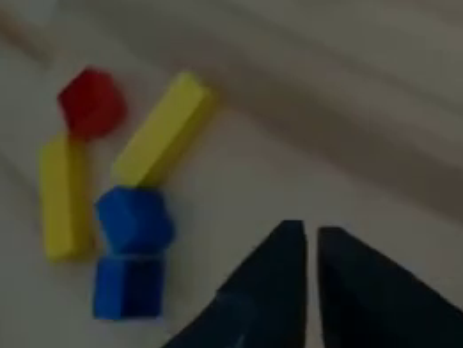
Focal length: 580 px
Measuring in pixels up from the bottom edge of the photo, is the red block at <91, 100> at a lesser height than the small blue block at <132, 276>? No.
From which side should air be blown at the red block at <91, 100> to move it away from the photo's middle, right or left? Right.
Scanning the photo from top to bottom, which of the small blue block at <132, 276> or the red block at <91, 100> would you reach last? The small blue block.
